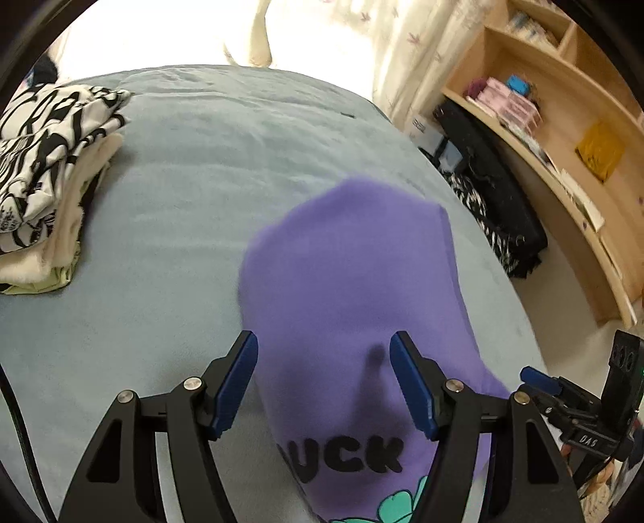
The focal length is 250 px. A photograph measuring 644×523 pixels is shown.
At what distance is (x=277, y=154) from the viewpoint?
38.1 centimetres

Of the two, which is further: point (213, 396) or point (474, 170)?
point (474, 170)

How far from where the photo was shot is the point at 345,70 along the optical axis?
2.516 ft

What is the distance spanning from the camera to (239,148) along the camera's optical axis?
0.359 m

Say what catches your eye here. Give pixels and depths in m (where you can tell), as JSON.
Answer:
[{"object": "purple sweatshirt", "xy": [346, 290]}, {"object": "bed", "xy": [181, 201], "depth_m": 0.273}]

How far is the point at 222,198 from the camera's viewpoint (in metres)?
0.298

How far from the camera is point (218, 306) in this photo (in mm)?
221

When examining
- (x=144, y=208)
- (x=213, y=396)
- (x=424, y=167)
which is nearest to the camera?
(x=213, y=396)

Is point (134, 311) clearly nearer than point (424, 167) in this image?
Yes

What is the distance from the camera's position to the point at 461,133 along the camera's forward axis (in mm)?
808

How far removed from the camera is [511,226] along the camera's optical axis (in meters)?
0.703

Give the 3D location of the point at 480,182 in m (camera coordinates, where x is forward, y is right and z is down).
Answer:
(0.801, 0.641, -0.365)

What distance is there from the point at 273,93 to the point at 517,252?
945 millimetres

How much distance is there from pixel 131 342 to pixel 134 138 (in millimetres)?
358

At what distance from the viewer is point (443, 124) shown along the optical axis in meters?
0.889

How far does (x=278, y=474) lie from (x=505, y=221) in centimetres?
99.1

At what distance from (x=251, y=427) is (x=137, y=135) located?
0.477 m

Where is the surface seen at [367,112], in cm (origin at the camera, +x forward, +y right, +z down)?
(64.9, 14.5, -50.2)
